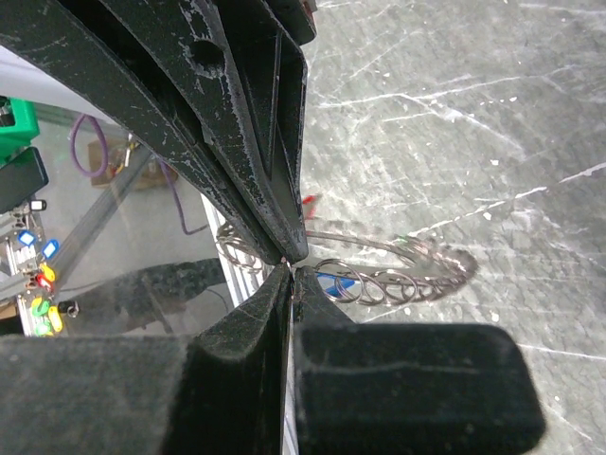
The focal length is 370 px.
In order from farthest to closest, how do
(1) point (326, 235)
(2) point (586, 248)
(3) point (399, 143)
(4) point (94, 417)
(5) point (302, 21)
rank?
1. (1) point (326, 235)
2. (3) point (399, 143)
3. (2) point (586, 248)
4. (5) point (302, 21)
5. (4) point (94, 417)

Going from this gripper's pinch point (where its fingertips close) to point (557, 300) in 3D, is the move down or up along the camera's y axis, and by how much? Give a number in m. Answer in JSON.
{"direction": "down", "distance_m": 0.062}

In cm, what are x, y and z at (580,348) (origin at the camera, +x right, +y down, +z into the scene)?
(27.8, 12.7, 37.8)

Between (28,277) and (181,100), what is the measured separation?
79.9 centimetres

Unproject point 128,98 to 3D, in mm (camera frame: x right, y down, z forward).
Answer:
(-47, -32, 95)

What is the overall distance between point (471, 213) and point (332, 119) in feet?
0.673

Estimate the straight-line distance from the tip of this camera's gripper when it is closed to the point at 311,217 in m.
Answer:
0.345

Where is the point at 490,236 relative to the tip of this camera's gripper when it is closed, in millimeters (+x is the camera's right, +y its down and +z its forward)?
(202, -4, 261)

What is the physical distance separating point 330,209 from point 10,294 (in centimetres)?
68.2

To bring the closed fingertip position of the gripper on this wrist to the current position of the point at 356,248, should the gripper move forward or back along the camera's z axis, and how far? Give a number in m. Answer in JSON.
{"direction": "forward", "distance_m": 0.319}

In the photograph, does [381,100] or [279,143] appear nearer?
[279,143]

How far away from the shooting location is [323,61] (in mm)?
486

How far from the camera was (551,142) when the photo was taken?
0.388 m

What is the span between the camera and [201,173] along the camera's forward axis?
0.368ft

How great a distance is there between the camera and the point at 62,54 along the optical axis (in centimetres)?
8.3

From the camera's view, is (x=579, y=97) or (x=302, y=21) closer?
(x=302, y=21)

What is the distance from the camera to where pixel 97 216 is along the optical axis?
25.45 inches

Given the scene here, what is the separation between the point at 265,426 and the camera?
69 mm

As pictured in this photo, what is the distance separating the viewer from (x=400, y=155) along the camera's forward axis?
44.8 cm

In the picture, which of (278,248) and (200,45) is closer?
(200,45)

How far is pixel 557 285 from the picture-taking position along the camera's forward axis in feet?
1.266

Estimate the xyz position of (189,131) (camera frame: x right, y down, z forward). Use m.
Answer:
(-0.034, -0.026, 0.104)

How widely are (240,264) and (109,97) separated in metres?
0.449

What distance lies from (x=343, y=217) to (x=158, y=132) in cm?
38.3

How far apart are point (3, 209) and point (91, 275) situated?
27.1 cm

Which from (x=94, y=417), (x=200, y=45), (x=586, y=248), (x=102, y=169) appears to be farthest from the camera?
(x=102, y=169)

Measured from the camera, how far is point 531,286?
39.5 centimetres
